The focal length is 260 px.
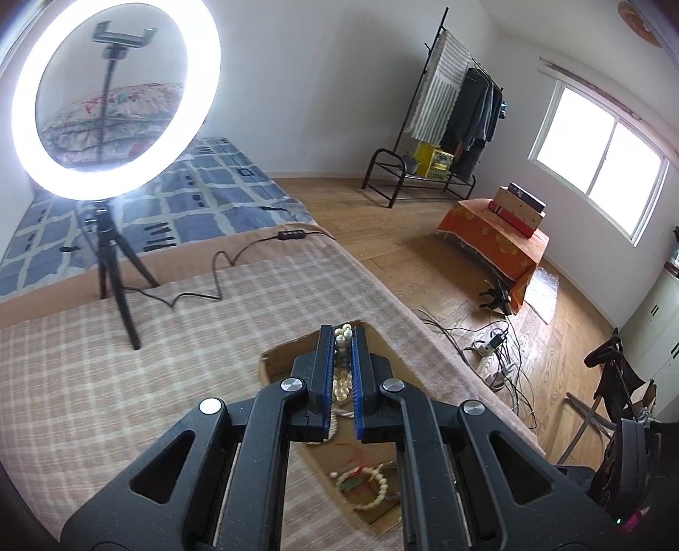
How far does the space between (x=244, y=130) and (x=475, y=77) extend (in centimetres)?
191.1

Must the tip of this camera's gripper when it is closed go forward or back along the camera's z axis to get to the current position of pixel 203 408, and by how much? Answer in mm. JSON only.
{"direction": "back", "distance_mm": 72}

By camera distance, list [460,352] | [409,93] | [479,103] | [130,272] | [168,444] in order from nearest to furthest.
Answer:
[168,444] → [130,272] → [460,352] → [479,103] → [409,93]

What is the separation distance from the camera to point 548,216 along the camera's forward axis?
231.7 cm

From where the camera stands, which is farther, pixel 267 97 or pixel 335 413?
pixel 267 97

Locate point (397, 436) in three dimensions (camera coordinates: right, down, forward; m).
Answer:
(0.016, 0.049, 0.062)

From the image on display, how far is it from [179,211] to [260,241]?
276mm

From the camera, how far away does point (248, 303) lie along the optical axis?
1.387ft

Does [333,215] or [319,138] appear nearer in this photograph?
[333,215]

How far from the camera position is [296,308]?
44.8cm

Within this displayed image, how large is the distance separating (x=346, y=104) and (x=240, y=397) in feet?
6.393

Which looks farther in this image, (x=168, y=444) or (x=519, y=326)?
(x=519, y=326)

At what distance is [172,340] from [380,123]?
2197 mm

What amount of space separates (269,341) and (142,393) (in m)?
0.213

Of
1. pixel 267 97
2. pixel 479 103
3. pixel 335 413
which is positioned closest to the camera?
pixel 335 413

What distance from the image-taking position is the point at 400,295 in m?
1.108

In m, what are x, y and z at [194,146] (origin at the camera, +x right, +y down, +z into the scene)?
(-0.732, -0.604, 1.054)

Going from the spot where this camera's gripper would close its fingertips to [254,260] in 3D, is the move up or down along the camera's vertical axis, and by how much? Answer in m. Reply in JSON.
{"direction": "up", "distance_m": 0.047}

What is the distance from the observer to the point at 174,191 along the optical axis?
2.201ft

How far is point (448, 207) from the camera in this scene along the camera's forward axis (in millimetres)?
2406

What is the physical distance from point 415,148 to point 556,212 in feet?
6.333

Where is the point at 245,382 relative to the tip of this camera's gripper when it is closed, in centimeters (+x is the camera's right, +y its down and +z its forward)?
(-12.8, 12.2, 18.1)

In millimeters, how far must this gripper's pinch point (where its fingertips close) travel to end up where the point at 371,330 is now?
251

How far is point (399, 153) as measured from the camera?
2096 millimetres

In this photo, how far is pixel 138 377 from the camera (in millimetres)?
251

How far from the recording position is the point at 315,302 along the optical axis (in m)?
0.471

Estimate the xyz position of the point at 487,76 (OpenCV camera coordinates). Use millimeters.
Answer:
(1337, -1738, 1620)
